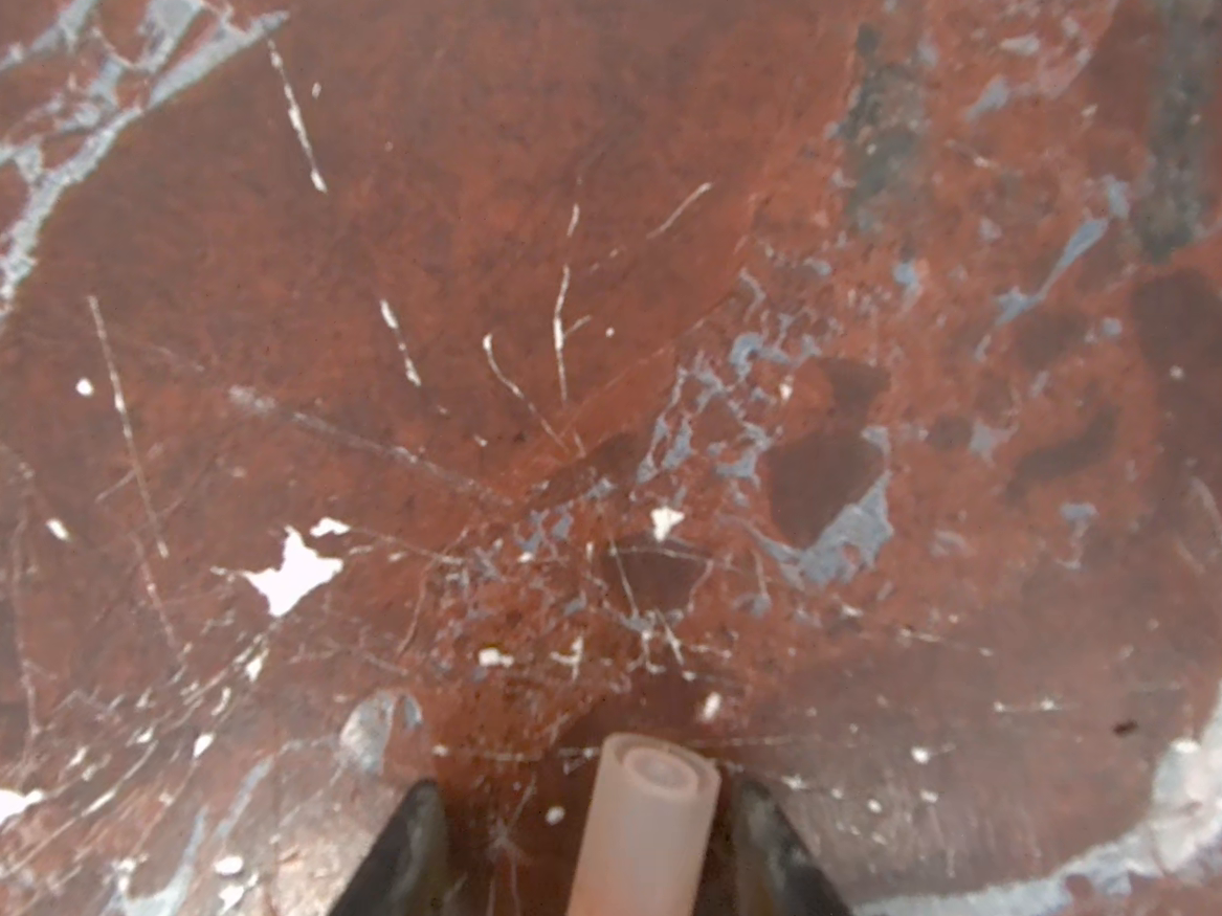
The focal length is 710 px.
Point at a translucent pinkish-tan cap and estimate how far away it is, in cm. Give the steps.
Position in the image: (657, 782)
Edge pixels: (575, 880), (692, 905)
Span in pixels = √((692 − 575)² + (905 − 880)²) = 120 px
Actual span ≈ 1.5 cm
Depth = focal length × actual span / span in pixels = 710 × 1.5 / 120 = 8.9 cm
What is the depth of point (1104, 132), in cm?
9.9
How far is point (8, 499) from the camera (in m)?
0.098
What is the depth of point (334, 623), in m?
0.098
